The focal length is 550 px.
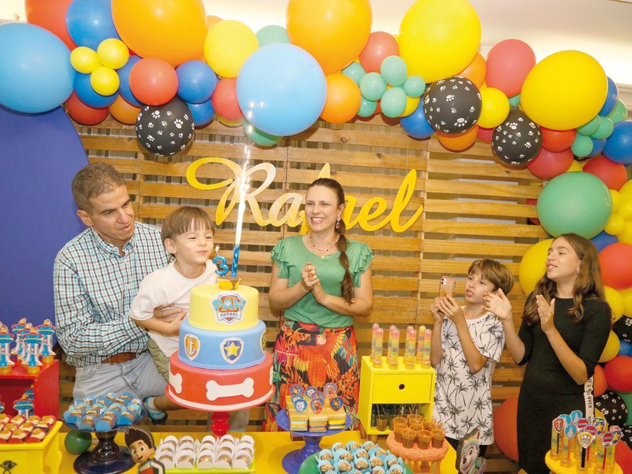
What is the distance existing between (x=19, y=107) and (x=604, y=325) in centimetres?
358

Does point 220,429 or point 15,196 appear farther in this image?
point 15,196

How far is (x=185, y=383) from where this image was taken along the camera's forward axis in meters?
1.97

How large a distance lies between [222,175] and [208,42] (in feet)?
3.28

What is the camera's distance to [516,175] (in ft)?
14.1

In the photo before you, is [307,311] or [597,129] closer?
[307,311]

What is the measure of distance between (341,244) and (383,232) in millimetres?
1618

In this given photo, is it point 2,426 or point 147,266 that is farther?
point 147,266

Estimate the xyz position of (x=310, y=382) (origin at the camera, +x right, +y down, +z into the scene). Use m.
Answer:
(-0.03, 0.82, 3.12)

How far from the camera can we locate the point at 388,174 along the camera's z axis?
4875 millimetres

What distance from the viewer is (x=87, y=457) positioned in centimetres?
220

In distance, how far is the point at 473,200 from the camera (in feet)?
14.6

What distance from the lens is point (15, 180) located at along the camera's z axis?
3.65m

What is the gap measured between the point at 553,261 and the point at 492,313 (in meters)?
0.43

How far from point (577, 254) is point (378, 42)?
5.87 ft

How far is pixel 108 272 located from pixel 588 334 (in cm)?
244

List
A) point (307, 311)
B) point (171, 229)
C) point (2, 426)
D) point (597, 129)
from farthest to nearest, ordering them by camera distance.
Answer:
point (597, 129) → point (307, 311) → point (171, 229) → point (2, 426)

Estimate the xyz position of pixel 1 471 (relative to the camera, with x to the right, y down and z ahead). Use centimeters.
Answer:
(-109, 81, 193)

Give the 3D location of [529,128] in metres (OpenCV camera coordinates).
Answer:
(1.41, -0.72, 3.59)

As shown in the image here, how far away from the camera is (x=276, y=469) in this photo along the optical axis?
2.20 m

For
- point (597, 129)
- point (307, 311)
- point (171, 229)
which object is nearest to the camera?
point (171, 229)

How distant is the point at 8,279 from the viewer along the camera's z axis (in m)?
3.67

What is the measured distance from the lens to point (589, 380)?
3.05m
